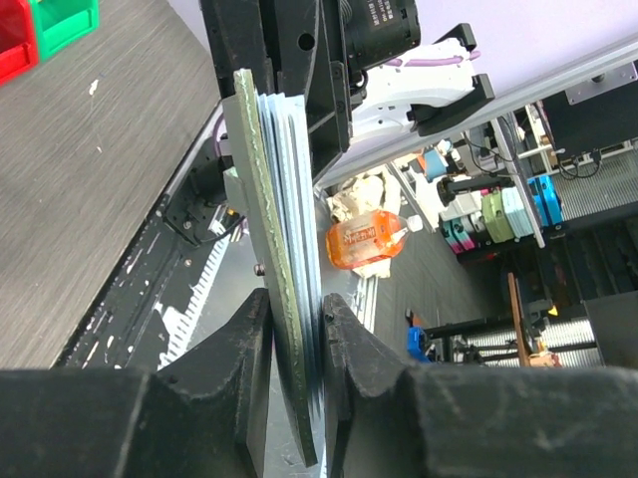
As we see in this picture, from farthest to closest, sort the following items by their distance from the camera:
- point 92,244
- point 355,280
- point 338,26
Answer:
point 355,280 → point 92,244 → point 338,26

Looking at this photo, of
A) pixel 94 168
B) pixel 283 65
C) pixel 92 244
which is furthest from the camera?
pixel 94 168

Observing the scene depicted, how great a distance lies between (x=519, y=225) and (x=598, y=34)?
4.568 meters

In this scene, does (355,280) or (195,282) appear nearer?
(195,282)

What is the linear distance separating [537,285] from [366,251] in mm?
5061

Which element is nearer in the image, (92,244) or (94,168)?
(92,244)

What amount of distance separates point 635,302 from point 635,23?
13.789 ft

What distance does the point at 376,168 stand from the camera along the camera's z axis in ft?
3.460

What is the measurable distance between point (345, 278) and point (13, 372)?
95.4 centimetres

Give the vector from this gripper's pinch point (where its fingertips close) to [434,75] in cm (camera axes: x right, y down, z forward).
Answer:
(12.7, -18.7, 29.8)

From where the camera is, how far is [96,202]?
19.93 inches

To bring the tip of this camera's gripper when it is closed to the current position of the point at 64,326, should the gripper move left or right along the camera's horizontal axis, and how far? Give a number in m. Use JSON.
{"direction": "left", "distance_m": 0.256}

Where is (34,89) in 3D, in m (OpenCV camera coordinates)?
(-0.328, -0.173, 0.480)

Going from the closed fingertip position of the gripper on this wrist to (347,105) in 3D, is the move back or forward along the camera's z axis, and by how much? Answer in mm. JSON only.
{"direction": "forward", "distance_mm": 90}

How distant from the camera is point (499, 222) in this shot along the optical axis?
5.035 m

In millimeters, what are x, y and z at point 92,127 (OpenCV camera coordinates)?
(-287, -141, 532)

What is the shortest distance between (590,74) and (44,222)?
0.841m

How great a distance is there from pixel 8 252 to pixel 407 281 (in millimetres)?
3744

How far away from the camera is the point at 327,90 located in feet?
0.704

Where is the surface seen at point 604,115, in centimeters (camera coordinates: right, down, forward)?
(56.4, -24.6, 87.0)

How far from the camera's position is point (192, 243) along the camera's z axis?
61.5cm

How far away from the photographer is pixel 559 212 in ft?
16.973

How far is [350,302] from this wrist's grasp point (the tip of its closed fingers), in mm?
829

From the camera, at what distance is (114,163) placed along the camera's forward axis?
545 mm

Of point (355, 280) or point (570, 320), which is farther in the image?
point (570, 320)

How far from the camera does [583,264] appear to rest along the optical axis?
508.4 centimetres

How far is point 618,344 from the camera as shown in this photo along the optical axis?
12.714 feet
